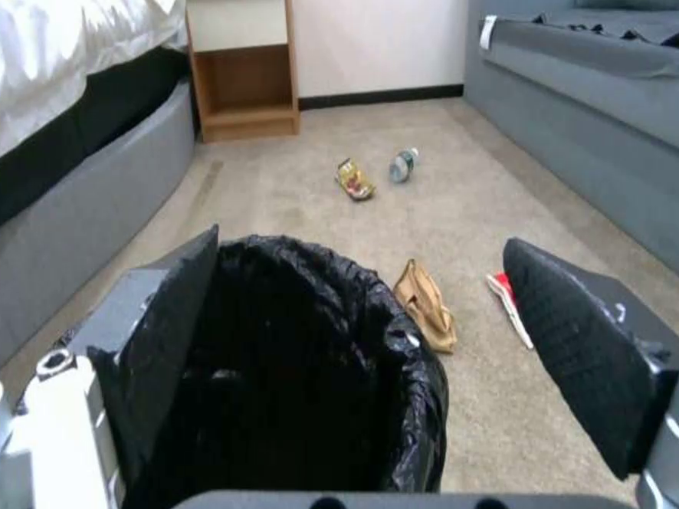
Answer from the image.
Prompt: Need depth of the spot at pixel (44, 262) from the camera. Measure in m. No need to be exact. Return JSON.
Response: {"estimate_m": 0.73}

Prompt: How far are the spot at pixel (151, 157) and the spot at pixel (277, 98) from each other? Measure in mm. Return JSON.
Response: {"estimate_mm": 773}

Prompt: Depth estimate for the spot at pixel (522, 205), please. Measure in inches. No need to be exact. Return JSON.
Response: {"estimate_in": 40}

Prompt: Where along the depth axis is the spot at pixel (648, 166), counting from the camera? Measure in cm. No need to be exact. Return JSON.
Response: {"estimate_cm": 78}

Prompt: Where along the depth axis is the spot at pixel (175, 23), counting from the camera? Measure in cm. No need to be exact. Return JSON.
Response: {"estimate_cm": 118}

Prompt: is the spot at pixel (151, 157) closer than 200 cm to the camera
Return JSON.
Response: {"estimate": true}

